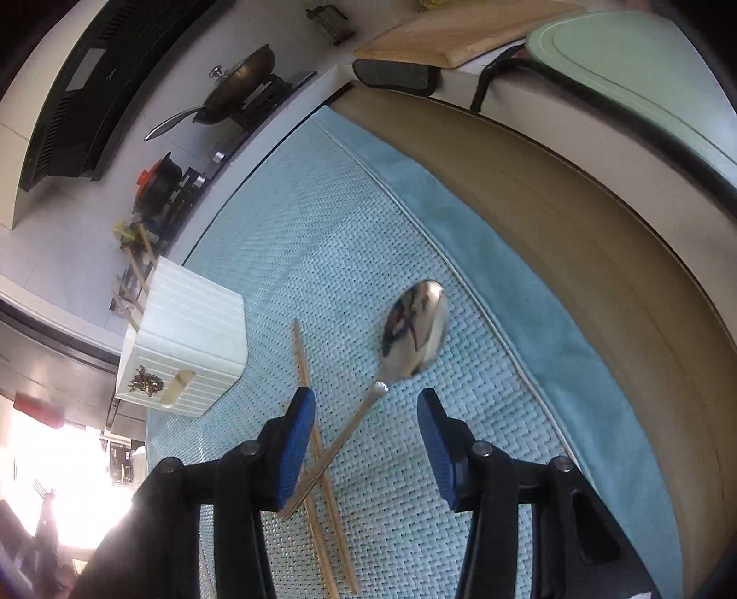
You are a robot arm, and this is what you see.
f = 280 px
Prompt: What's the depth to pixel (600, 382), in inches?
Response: 3.8

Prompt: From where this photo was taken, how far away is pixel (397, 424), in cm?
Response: 15.8

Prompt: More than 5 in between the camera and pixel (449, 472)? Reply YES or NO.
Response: NO

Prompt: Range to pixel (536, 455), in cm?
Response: 10.6

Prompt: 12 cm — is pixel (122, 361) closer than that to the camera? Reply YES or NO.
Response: NO

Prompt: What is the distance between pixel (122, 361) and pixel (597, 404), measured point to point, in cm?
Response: 47.2

